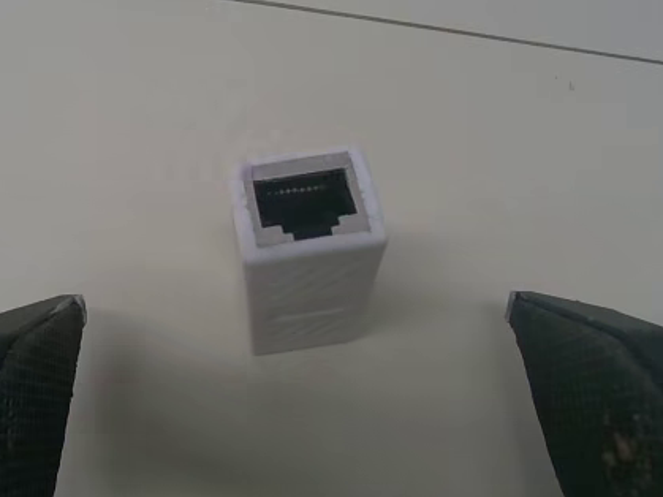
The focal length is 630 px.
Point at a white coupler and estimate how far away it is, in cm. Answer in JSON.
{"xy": [309, 249], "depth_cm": 8.9}
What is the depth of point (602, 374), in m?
0.07
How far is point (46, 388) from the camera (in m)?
0.08
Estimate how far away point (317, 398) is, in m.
0.11
